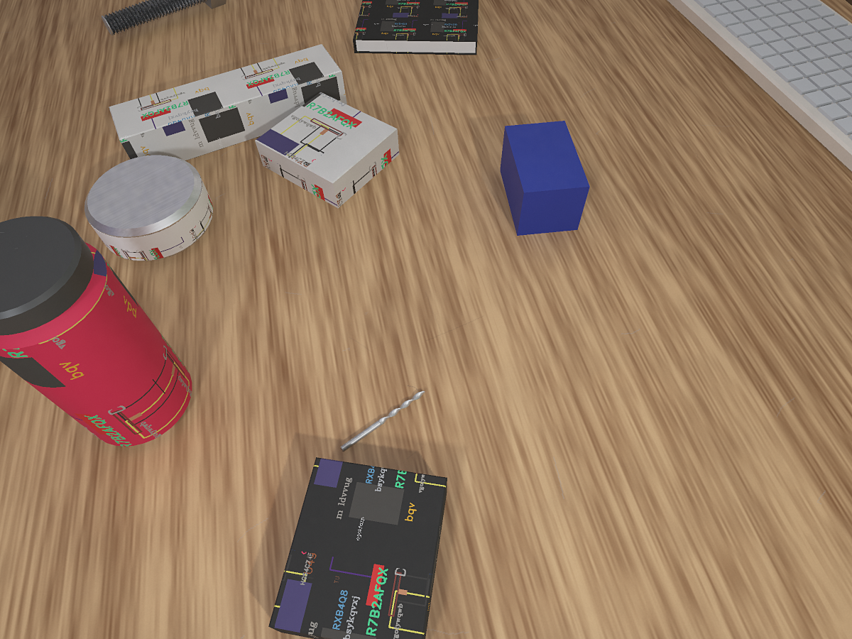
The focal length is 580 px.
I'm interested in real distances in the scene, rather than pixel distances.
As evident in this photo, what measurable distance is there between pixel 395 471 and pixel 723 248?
297 millimetres

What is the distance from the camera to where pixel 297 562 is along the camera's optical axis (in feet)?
0.94

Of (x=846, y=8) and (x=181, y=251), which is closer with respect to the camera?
(x=181, y=251)

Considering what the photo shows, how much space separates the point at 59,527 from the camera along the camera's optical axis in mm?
327

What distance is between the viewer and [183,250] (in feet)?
1.45

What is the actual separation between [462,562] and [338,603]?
7.1cm

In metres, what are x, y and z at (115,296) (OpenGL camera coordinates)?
(-0.150, 0.011, -0.281)

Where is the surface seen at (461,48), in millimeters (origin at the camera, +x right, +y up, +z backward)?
(35, 267, -572)

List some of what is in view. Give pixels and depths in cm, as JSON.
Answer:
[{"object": "jar", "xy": [84, 335], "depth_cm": 26.7}]

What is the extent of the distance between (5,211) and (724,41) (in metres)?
0.66

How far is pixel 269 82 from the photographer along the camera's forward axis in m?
0.49

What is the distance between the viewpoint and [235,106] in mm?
481

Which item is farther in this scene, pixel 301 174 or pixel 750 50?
pixel 750 50

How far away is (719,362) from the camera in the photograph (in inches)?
14.82

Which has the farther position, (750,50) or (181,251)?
(750,50)

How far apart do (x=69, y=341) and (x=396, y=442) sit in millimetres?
181

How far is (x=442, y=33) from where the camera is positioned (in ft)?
1.88

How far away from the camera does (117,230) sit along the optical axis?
0.41 metres
